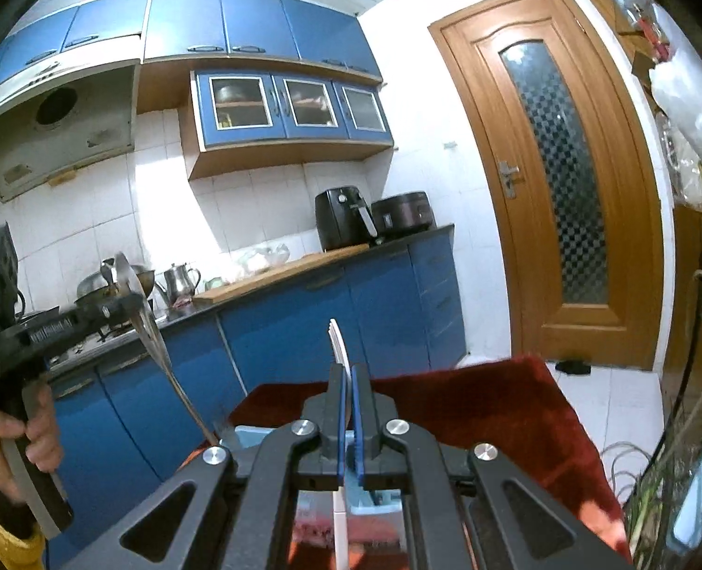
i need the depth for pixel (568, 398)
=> Roughly 0.905 m from the viewpoint.
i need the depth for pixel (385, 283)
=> Roughly 1.135 m from the viewpoint.
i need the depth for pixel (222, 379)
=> Roughly 0.706 m from the viewpoint.
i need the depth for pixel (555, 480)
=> Roughly 0.181 m from the viewpoint.
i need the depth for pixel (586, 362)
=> Roughly 1.033 m from the viewpoint.
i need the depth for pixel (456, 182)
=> Roughly 1.358 m from the viewpoint.
